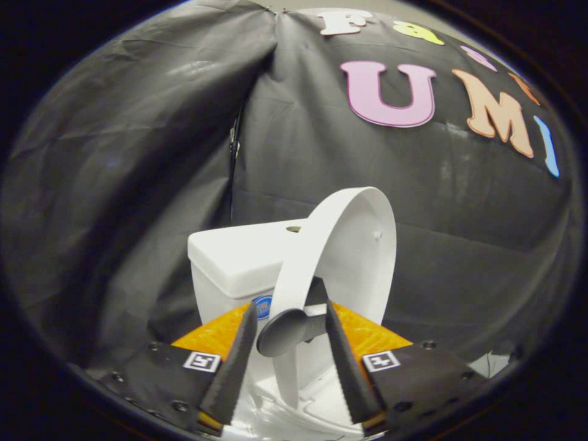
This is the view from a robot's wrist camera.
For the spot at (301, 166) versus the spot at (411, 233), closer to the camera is the spot at (411, 233).
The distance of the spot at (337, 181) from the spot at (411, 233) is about 29 centimetres.
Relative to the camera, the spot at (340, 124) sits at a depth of 54 centimetres.
